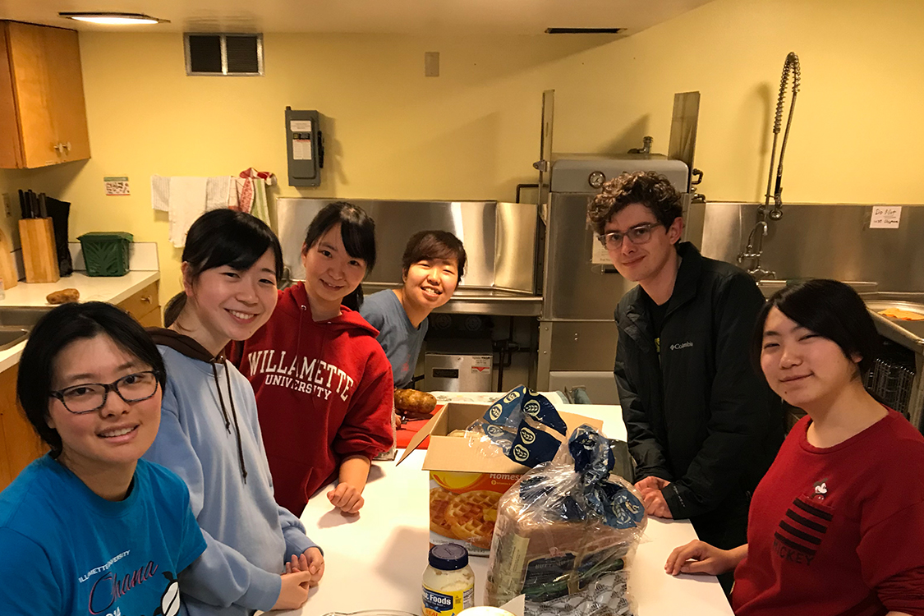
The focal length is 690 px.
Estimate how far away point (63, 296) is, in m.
3.225
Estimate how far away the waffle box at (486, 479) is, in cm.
126.2
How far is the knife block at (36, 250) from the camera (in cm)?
357.0
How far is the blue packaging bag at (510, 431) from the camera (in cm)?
123.9
